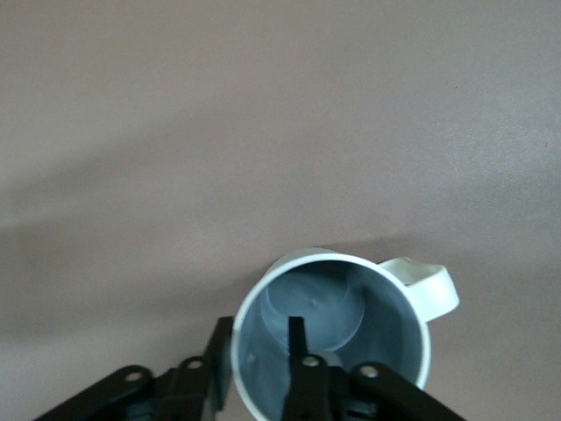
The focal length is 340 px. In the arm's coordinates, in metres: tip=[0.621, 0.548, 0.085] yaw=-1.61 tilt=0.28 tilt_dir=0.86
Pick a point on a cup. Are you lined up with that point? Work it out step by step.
Cup: at (365, 310)
Where the gripper would land: (286, 306)
Offset right in the image ≈ 0.051 m
Offset up in the image ≈ -0.001 m
Image right, in the arm's axes = (cos(yaw), sin(yaw)) = (cos(-1.61), sin(-1.61)) = (-0.039, -0.999)
Image up, in the arm's axes = (-sin(yaw), cos(yaw)) = (0.999, -0.039)
Move = offset right · image right + offset up · image up = 0.051 · (-0.039, -0.999) + (-0.001) · (0.999, -0.039) = (-0.003, -0.051) m
New position = tip + move = (0.621, 0.548) + (-0.003, -0.051) = (0.618, 0.497) m
Distance to move = √((-0.003)² + (-0.051)²) = 0.051 m
Lined up (within 0.02 m)? 0.051 ≥ 0.02, so no
